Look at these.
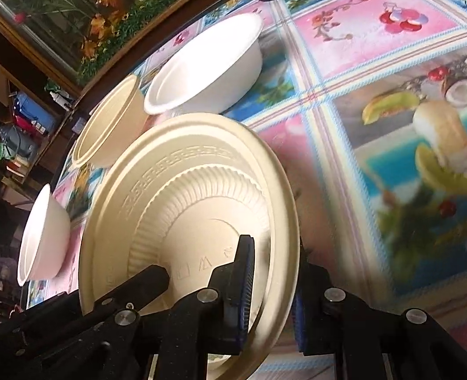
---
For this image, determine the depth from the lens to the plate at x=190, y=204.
Roughly 17.5cm.
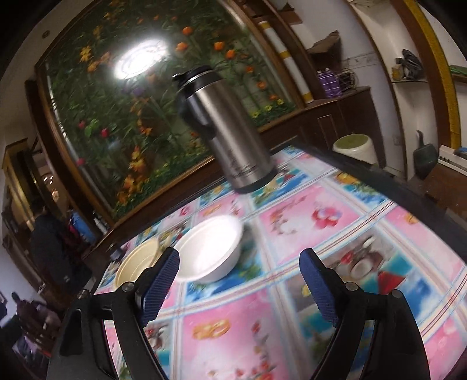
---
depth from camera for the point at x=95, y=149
It's 106.7cm away.
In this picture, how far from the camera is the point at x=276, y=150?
Its depth is about 54.5cm.
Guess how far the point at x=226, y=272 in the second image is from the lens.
Around 22.6cm.
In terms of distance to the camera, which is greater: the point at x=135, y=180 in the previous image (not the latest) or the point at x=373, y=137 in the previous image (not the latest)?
Looks like the point at x=135, y=180 in the previous image (not the latest).
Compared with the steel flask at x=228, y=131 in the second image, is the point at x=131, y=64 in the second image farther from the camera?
Yes
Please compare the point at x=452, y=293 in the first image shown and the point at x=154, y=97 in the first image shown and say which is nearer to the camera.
The point at x=452, y=293 in the first image shown, by the look of it.
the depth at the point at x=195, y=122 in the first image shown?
Roughly 14.5cm.
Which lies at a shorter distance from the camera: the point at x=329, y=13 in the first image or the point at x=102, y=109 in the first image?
The point at x=329, y=13 in the first image is in front.
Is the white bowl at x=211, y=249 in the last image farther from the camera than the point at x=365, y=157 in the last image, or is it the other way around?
The point at x=365, y=157 in the last image.
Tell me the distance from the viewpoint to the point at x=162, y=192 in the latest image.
The camera is 120.6cm from the point at x=162, y=192 in the latest image.
